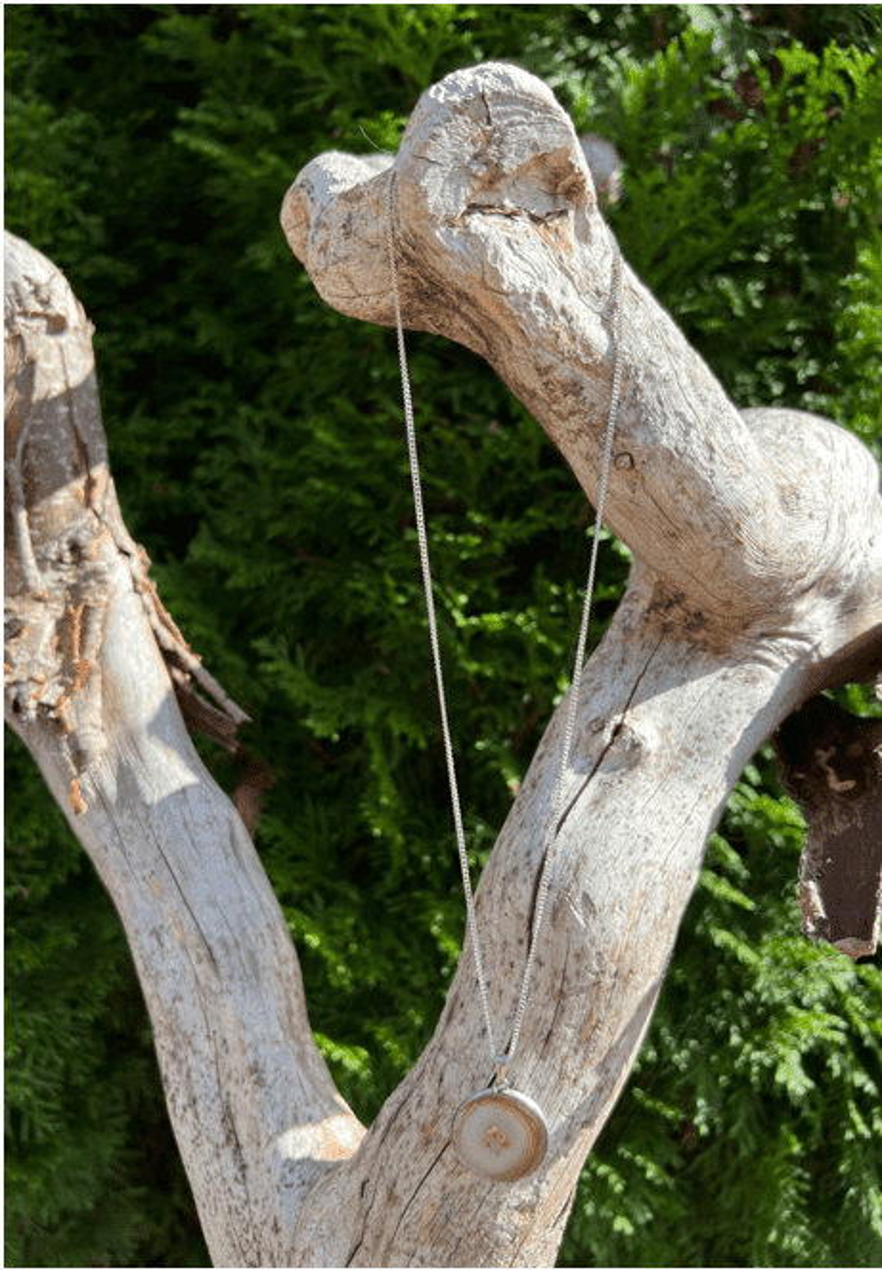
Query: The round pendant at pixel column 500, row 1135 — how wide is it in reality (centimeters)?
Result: 2 centimeters
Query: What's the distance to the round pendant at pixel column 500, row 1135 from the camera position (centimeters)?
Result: 37 centimeters
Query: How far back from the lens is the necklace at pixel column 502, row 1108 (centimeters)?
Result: 37 centimeters
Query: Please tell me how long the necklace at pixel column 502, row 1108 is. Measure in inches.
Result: 8 inches
